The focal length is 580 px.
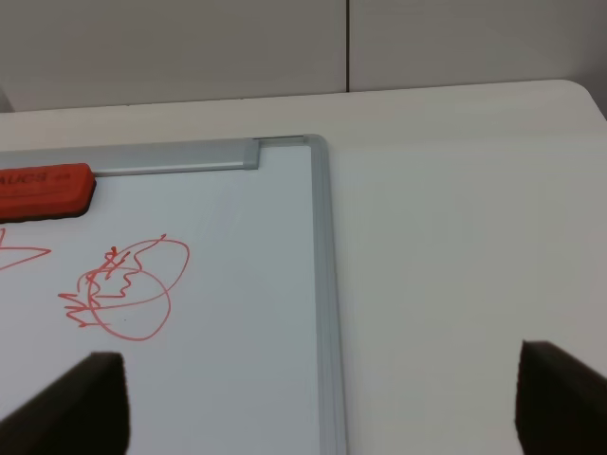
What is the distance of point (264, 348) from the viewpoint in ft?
1.416

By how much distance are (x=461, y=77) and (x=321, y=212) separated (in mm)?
268

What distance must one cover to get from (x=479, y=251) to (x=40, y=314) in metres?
0.362

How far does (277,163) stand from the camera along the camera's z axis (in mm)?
582

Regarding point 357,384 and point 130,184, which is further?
point 130,184

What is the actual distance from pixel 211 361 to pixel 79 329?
112 millimetres

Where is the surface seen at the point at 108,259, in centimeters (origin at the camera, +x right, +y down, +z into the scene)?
(-17.2, 2.6, 50.6)

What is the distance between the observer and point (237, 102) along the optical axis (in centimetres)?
67.6

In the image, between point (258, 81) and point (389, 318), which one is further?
point (258, 81)

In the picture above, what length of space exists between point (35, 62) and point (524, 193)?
53.4 cm

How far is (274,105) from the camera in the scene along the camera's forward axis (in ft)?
2.186

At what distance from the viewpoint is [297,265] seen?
48.6cm

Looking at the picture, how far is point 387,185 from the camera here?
553 millimetres

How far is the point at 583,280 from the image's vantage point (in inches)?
18.06

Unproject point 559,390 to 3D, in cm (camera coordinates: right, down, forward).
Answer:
(4.3, 2.8, 10.0)

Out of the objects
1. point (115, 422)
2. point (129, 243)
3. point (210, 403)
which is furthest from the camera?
point (129, 243)

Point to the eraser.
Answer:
(44, 190)

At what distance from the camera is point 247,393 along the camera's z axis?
1.332 feet
